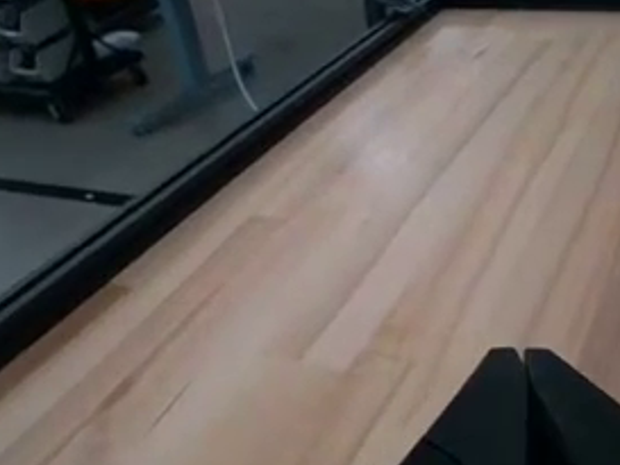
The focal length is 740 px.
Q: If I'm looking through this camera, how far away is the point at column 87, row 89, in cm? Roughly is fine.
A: Approximately 364 cm.
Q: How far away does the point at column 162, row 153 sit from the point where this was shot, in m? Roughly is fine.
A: Close to 3.00 m.
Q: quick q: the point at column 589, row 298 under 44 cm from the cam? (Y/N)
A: Y.
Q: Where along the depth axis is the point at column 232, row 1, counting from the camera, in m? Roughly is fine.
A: Roughly 4.70 m from the viewpoint.
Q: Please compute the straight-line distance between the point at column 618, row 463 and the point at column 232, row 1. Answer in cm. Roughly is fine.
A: Around 487 cm, point to point.
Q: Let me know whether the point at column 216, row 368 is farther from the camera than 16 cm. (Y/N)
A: Y.
